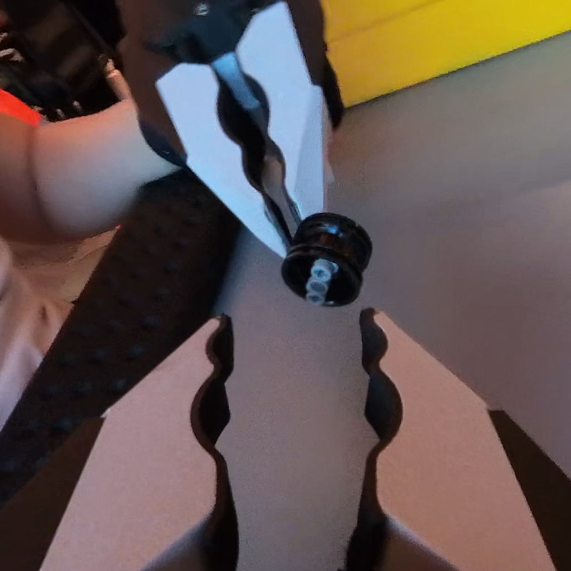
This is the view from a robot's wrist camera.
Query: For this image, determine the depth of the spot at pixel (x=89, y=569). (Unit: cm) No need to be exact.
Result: 6 cm
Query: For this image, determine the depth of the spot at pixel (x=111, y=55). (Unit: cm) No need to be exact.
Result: 288 cm
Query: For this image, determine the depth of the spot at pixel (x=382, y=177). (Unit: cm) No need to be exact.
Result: 31 cm
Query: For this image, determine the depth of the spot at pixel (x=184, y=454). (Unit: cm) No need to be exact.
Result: 8 cm
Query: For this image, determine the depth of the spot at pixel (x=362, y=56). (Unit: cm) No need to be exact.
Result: 36 cm
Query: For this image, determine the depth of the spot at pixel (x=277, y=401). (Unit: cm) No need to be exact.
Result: 21 cm
